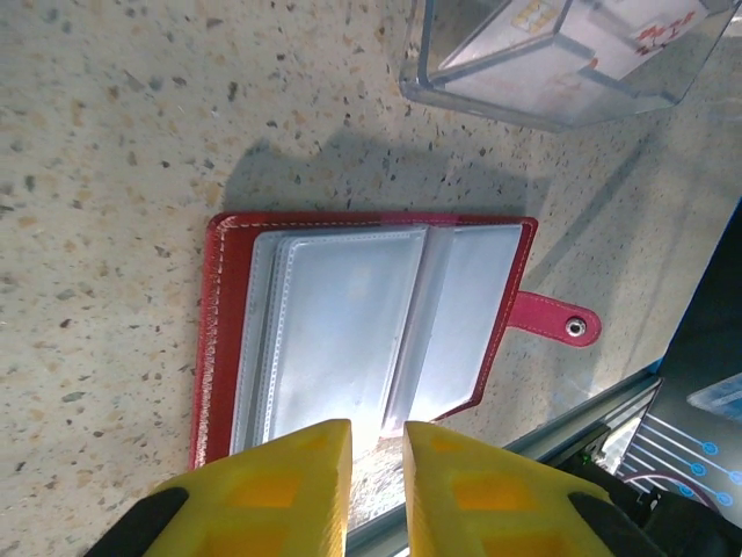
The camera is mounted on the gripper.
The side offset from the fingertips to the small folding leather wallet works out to 4 mm left.
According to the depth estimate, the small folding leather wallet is 149 mm from the camera.
